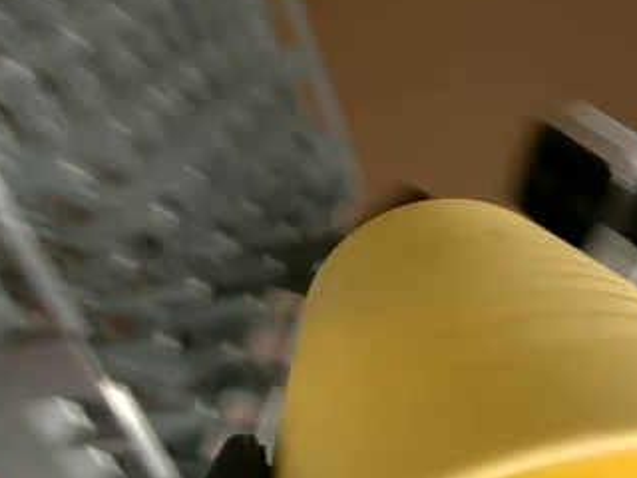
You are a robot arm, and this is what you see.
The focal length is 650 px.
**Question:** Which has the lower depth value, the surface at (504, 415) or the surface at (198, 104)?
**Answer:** the surface at (504, 415)

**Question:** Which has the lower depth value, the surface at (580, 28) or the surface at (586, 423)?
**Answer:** the surface at (586, 423)

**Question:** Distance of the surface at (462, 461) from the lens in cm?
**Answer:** approximately 6.3 centimeters

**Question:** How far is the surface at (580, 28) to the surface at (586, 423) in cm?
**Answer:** approximately 71.1 centimeters

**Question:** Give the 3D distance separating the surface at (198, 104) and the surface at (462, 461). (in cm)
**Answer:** approximately 52.5 centimeters

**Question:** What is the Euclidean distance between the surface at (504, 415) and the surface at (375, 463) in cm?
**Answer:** approximately 1.4 centimeters

